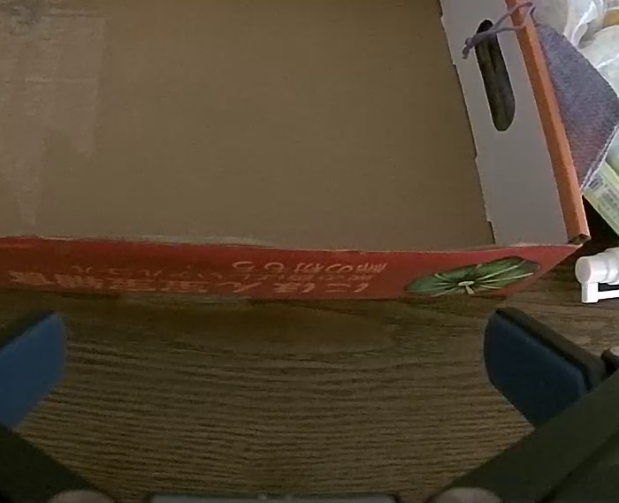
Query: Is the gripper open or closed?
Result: Open
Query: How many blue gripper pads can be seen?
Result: There are two blue gripper pads in view.
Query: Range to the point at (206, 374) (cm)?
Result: The camera is 29.0cm from the point at (206, 374).
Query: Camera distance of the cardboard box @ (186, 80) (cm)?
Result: 34.0cm or so.
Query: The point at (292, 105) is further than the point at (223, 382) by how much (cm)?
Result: That's about 5.5cm.
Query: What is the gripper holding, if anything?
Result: Nothing
